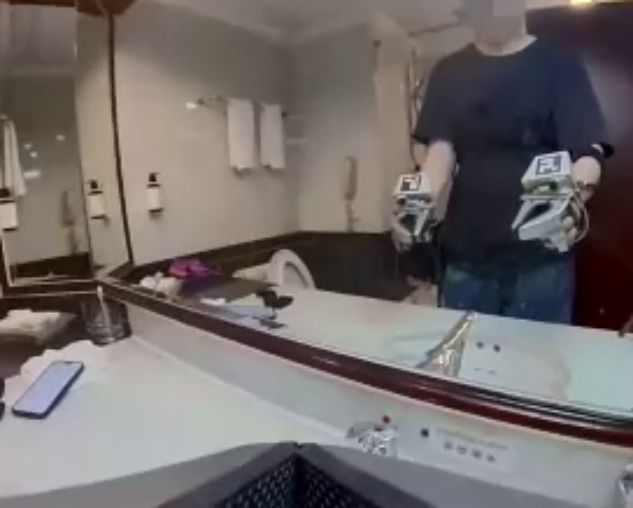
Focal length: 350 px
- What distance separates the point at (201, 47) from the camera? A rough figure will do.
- The depth of the point at (201, 47) is 1.55 metres.
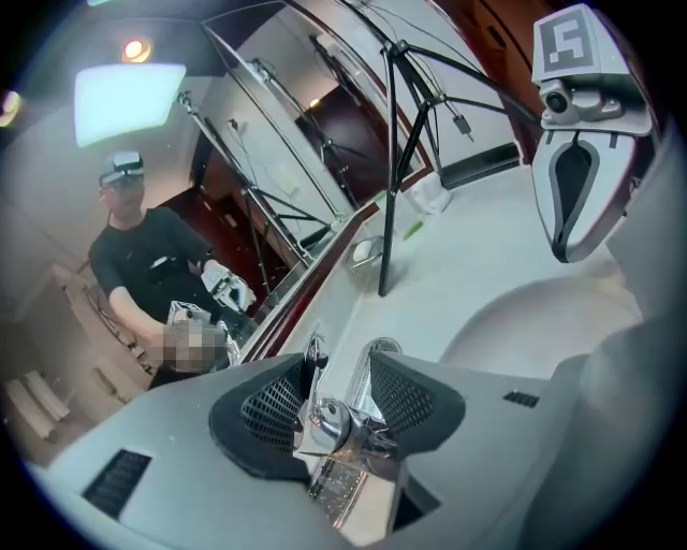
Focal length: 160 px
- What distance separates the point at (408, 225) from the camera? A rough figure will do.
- The depth of the point at (408, 225) is 0.45 metres.
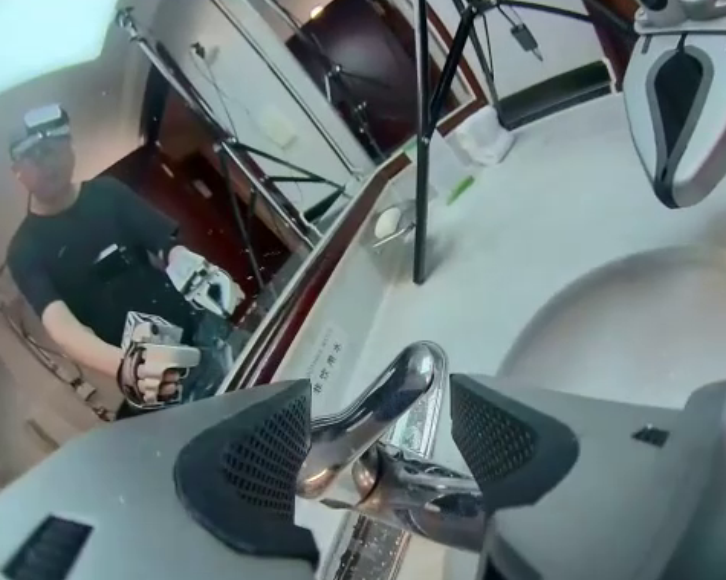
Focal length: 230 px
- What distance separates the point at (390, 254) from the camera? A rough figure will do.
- The depth of the point at (390, 254) is 0.39 metres.
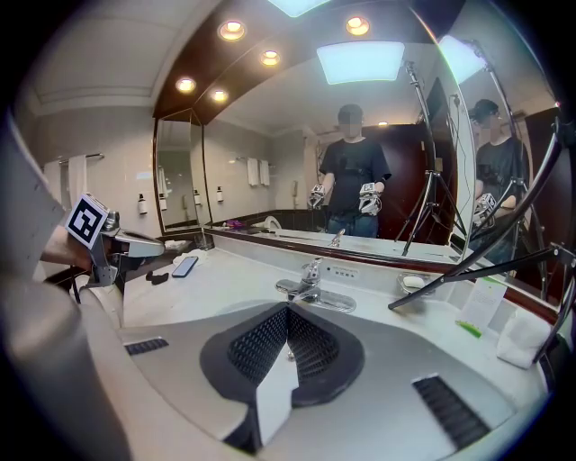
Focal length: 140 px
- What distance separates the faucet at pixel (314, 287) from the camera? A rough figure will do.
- The depth of the faucet at pixel (314, 287) is 0.36 metres.
